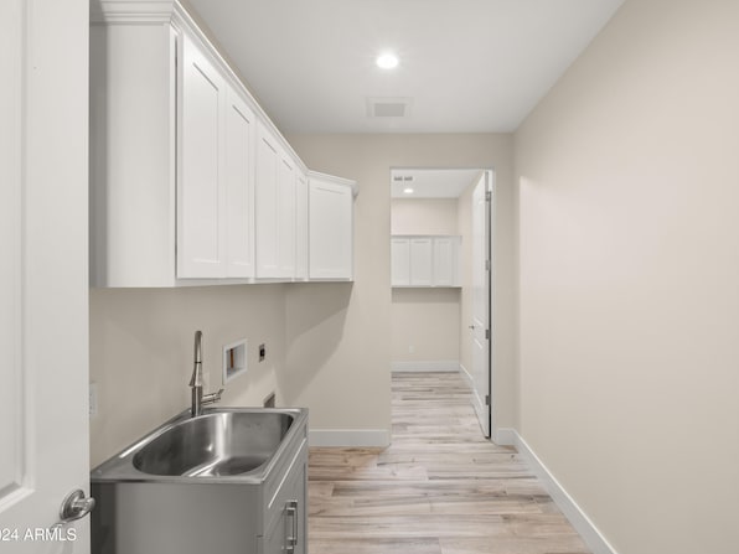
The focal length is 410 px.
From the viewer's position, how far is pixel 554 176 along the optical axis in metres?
2.55

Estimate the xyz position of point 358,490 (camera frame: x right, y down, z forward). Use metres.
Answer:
(-0.07, 1.43, 2.72)

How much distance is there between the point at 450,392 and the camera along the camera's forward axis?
5079 mm

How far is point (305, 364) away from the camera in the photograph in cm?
346

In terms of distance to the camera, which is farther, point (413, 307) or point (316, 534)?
point (413, 307)

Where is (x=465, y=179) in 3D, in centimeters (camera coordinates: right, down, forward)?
(121, -122, 508)

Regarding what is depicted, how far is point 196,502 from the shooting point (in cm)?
117

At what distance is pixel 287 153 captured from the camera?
7.68 ft

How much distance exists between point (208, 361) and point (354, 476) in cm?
147

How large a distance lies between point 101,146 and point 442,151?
273 centimetres

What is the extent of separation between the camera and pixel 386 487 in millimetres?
2747

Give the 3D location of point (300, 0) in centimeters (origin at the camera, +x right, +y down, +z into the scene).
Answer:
(-31, -124, 184)

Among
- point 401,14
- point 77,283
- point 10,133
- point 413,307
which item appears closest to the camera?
point 10,133

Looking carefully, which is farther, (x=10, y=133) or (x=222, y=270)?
(x=222, y=270)

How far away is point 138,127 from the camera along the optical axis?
3.74 ft

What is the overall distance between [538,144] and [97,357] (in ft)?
9.20

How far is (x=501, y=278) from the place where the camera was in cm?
344

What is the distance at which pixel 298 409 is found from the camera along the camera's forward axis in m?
1.85

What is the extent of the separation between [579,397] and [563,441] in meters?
0.40

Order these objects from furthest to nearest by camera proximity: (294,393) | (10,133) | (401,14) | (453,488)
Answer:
(294,393) > (453,488) > (401,14) > (10,133)

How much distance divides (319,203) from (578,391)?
2068 millimetres

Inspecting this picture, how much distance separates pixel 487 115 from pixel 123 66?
255 cm
